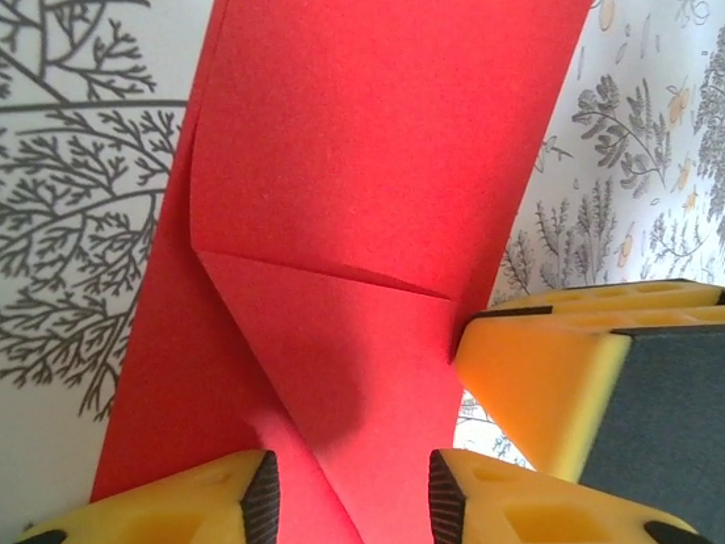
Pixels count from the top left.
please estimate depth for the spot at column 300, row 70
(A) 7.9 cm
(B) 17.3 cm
A
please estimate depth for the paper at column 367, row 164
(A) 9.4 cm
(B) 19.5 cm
A
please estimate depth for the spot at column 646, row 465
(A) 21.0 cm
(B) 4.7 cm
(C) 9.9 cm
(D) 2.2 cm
C
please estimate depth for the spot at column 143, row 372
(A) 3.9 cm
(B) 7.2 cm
B
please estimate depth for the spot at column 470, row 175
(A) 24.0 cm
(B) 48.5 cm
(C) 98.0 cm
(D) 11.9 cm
D
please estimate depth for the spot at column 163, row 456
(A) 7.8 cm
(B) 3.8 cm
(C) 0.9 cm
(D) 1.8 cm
A
